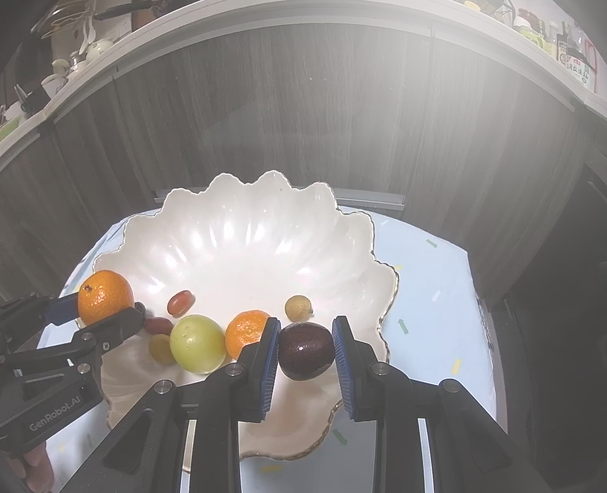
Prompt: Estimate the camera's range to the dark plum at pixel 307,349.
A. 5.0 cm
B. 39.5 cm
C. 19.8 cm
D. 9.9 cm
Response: D

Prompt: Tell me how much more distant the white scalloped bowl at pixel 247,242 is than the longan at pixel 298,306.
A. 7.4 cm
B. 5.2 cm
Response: A

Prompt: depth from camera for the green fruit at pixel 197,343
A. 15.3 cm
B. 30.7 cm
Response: A

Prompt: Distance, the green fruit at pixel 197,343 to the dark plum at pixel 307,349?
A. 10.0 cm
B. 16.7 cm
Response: A

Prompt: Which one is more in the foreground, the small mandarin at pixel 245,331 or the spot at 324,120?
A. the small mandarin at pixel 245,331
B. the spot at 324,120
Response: A

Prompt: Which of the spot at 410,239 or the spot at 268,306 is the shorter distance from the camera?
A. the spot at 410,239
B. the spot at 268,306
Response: B

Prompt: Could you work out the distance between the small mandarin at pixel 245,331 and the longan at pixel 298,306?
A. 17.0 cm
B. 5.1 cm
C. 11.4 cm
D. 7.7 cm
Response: B

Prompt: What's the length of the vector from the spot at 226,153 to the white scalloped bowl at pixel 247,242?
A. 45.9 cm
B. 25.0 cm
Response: B

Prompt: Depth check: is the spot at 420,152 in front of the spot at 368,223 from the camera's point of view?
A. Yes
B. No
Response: B

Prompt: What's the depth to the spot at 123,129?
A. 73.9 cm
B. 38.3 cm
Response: B

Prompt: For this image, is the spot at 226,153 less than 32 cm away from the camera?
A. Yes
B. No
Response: B

